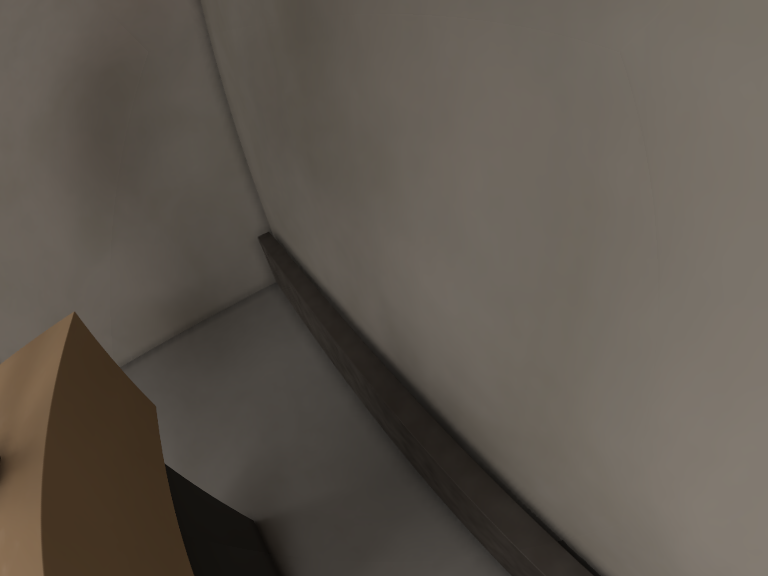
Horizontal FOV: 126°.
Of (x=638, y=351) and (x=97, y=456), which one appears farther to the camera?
(x=97, y=456)

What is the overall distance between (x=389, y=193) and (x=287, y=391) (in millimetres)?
755

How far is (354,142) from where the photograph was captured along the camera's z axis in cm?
37.7

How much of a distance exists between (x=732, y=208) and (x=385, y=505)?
2.519 ft

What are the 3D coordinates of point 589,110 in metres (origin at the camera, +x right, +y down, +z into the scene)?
(0.105, -0.091, 0.141)

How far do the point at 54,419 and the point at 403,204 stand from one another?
0.421 m

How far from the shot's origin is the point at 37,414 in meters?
0.205

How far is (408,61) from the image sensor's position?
23.4cm

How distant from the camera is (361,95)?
31.5 centimetres

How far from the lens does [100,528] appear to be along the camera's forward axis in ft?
0.605

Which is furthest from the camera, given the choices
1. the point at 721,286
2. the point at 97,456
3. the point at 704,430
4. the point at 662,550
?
the point at 97,456

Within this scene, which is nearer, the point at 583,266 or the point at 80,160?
the point at 583,266

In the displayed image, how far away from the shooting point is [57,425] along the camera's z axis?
0.686 feet

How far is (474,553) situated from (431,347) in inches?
18.34

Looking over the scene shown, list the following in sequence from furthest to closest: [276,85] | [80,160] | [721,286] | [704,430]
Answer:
[80,160] > [276,85] > [704,430] > [721,286]

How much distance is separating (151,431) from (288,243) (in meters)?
0.743

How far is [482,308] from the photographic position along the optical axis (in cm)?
31.8

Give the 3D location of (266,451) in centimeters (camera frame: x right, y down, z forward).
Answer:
(-30.2, 42.1, 79.6)

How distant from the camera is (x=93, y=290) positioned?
37.21 inches

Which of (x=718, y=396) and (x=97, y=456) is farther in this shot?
(x=97, y=456)

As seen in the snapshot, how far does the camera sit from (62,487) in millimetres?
170

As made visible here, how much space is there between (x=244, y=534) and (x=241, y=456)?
26.7cm

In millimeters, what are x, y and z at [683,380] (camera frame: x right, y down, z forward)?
(181, 56, 151)
